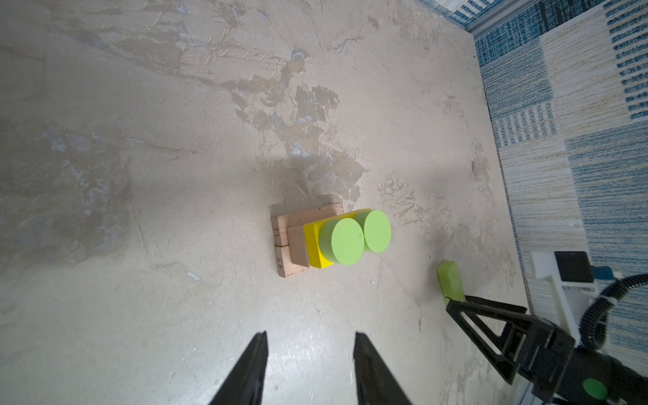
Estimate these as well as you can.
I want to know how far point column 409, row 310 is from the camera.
29.4 centimeters
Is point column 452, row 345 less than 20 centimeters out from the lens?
No
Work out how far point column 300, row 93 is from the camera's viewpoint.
24.2 centimeters
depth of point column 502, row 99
54.8 centimeters
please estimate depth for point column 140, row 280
15.2 centimeters
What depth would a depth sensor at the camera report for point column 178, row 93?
17.9 centimeters
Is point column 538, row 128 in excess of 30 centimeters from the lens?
Yes
